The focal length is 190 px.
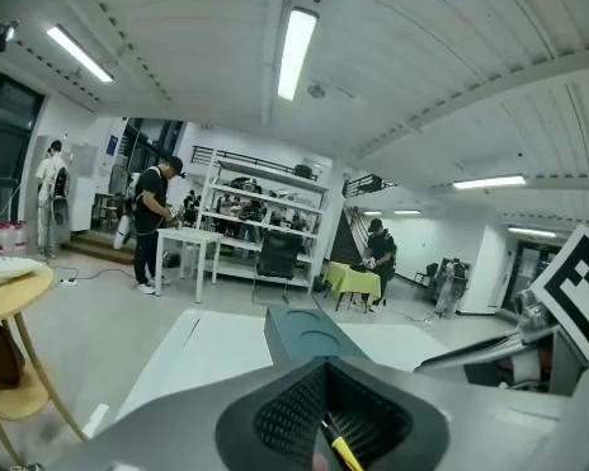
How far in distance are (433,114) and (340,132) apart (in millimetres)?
1672

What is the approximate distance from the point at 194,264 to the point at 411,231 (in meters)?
5.896

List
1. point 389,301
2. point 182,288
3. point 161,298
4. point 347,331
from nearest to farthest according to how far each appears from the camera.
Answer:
1. point 347,331
2. point 161,298
3. point 182,288
4. point 389,301

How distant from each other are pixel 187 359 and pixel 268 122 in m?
3.760

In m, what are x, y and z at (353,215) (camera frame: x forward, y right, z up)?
(6.219, 1.947, 0.716)

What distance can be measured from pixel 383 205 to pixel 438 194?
1.800 metres

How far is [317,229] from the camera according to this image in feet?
11.767

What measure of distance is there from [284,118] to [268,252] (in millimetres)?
2423

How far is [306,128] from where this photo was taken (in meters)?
3.409

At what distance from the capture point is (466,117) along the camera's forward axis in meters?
1.616

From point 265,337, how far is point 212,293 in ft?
7.572

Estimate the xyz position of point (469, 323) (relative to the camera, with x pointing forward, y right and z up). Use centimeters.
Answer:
(288.5, 384.8, -185.6)

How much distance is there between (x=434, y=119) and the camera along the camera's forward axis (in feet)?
5.777

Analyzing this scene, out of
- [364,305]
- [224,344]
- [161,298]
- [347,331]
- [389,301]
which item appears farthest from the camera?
[389,301]

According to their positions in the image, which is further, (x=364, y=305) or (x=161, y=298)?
(x=364, y=305)

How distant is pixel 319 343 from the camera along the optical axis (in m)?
0.312

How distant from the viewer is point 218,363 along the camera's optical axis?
0.301 meters

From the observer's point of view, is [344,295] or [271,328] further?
[344,295]

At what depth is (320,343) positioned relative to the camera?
0.313 metres

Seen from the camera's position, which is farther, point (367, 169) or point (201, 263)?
point (367, 169)

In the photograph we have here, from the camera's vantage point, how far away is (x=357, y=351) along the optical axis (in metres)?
0.300

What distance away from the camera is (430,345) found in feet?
1.474

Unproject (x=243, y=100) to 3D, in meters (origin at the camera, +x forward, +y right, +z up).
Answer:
(2.925, -0.896, 2.232)
